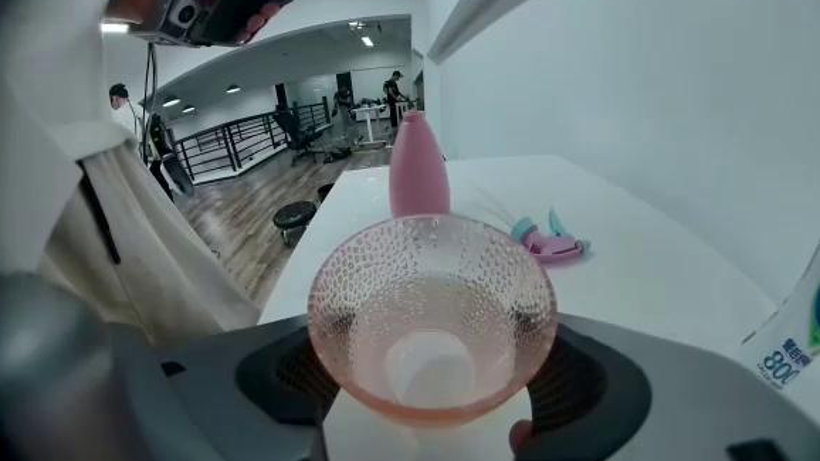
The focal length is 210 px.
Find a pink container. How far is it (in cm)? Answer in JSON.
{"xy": [417, 176], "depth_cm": 25.5}
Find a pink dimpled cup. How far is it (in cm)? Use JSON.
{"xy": [433, 314], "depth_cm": 9.3}
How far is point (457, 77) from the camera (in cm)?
189.0
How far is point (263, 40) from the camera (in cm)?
233.1
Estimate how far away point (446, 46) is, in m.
2.105
